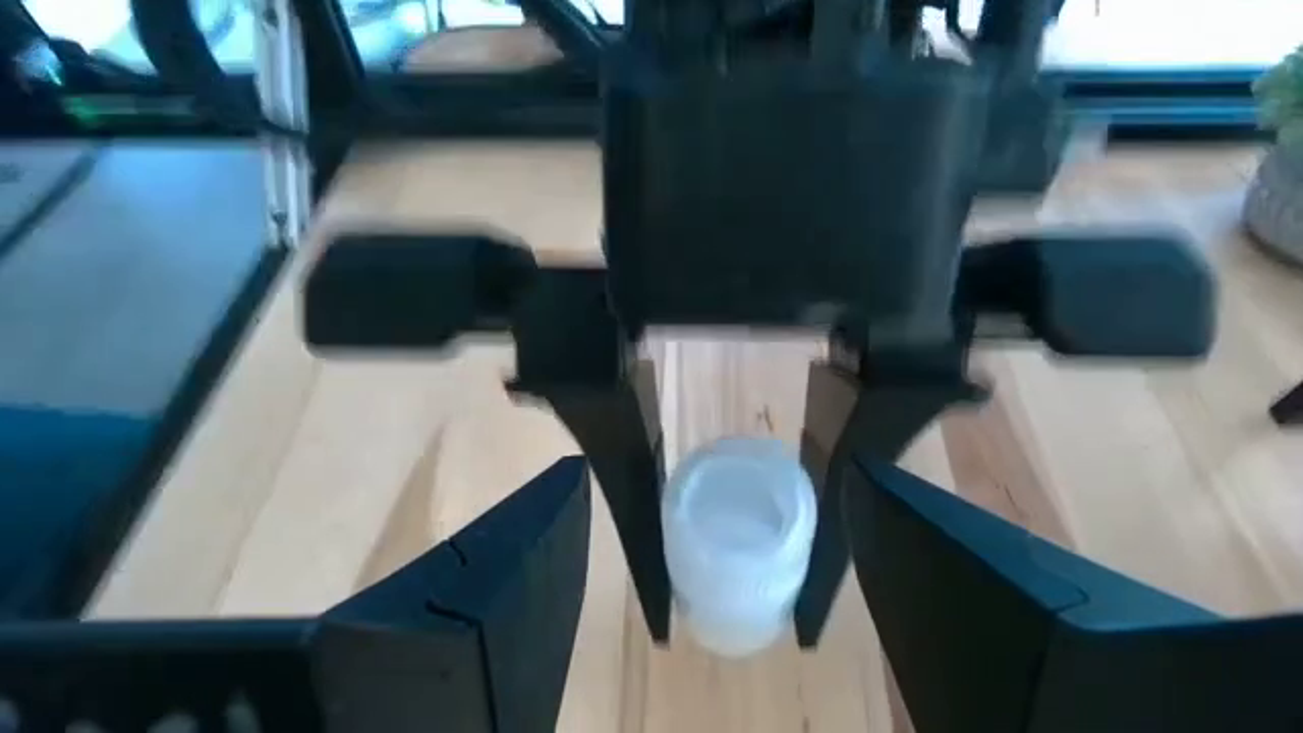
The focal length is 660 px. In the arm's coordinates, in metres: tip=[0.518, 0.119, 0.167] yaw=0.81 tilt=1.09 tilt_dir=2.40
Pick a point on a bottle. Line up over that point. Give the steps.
Bottle: pixel (738, 540)
Going straight down, the gripper lands at: (721, 560)
Gap right in the image ≈ 0.003 m
Gap up in the image ≈ 0.004 m
Image right, in the arm's axes = (cos(yaw), sin(yaw)) = (cos(0.81), sin(0.81)) = (0.689, 0.724)
Image up, in the arm's axes = (-sin(yaw), cos(yaw)) = (-0.724, 0.689)
Move = gap right · image right + gap up · image up = 0.003 · (0.689, 0.724) + 0.004 · (-0.724, 0.689) = (-0.001, 0.005) m
New position = tip + move = (0.518, 0.119) + (-0.001, 0.005) = (0.517, 0.124) m
Length of the move = √((-0.001)² + 0.005²) = 0.005 m
Lined up before the move (within 0.02 m)? 0.005 < 0.02, so yes
